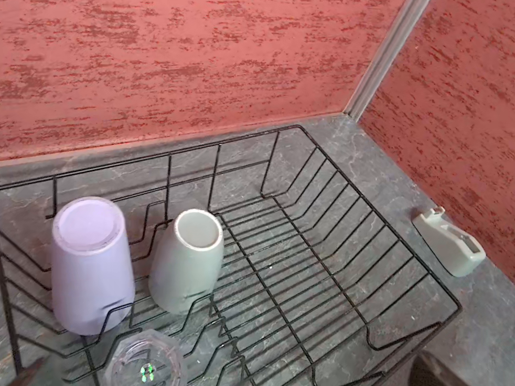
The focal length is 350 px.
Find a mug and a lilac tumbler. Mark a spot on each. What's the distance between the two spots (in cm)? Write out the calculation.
Mug: pixel (190, 249), depth ≈ 35.6 cm
Lilac tumbler: pixel (92, 267), depth ≈ 30.9 cm
Difference across the image ≈ 8.0 cm
Depth difference = 35.6 − 30.9 = 4.7 cm
Straight-line distance = √(difference across the image² + depth difference²) = √(8.0² + 4.7²) = 9.3 cm
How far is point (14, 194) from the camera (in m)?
0.490
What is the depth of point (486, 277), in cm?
65.3
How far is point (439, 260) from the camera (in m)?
0.649
